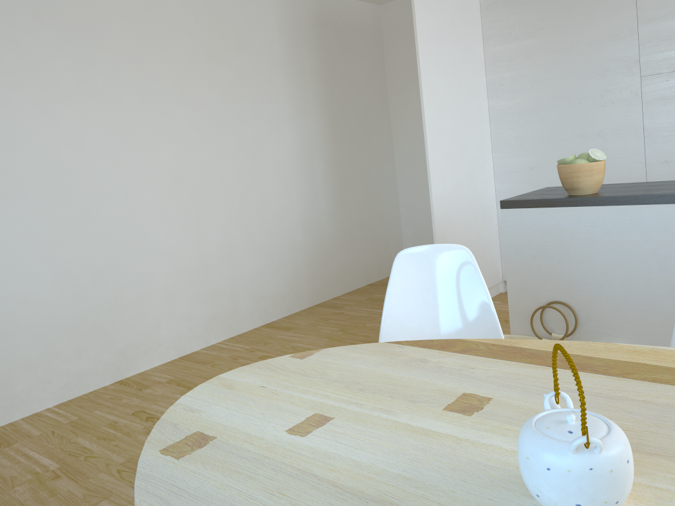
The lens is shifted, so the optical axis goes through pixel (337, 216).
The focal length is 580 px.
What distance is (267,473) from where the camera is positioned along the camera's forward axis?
0.96 metres

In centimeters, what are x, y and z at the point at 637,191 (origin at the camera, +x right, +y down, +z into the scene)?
(128, -11, 250)

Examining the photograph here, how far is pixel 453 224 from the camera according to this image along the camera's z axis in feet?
13.6

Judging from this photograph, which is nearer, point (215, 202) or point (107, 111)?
point (107, 111)

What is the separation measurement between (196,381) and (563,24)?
136 inches

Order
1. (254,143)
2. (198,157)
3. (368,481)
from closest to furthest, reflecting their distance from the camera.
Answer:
1. (368,481)
2. (198,157)
3. (254,143)

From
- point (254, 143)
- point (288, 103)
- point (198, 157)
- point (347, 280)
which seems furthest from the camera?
point (347, 280)

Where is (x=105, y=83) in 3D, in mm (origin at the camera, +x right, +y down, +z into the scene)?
(-1442, -825, 3621)

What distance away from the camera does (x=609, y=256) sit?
2461mm

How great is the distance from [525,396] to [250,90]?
378 cm

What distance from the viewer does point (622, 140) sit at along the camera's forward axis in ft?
13.2

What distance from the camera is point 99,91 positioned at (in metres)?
3.59

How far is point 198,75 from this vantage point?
4154 mm

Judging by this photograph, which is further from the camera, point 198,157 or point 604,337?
point 198,157

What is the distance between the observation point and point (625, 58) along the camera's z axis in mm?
3936

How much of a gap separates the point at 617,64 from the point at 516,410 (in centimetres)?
357

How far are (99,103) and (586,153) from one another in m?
2.79

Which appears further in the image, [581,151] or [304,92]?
[304,92]

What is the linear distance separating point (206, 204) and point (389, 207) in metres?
2.26

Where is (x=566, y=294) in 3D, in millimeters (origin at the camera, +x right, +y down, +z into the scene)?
(1022, 351, 2603)

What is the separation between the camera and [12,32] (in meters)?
3.22

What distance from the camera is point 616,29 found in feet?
12.9

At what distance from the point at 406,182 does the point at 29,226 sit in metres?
3.63
